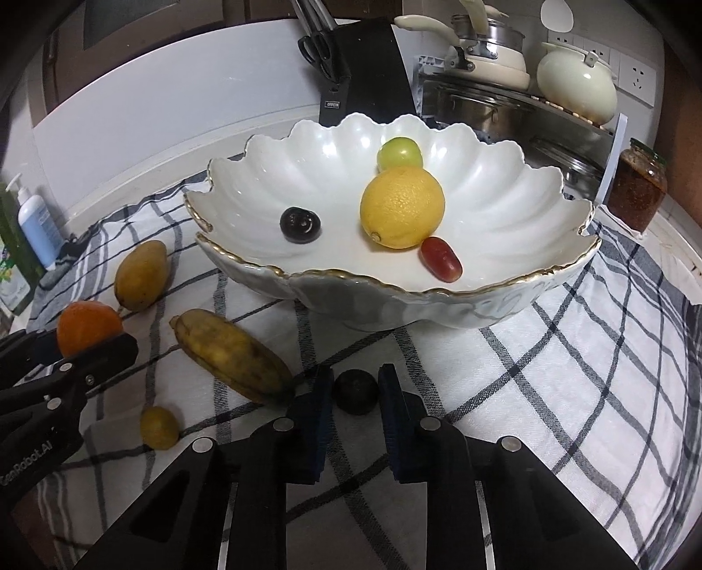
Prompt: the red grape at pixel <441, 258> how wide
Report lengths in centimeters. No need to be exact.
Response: Around 2 centimeters

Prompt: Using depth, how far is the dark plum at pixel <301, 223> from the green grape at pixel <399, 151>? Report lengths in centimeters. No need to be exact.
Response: Around 13 centimeters

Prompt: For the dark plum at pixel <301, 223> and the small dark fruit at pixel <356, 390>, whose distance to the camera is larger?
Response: The dark plum

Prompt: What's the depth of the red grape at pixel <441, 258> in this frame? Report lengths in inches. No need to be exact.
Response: Around 6 inches

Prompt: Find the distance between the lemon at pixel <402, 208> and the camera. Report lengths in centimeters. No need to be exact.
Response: Around 15 centimeters

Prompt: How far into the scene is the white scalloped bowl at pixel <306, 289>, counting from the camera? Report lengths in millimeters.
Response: Around 86 millimeters

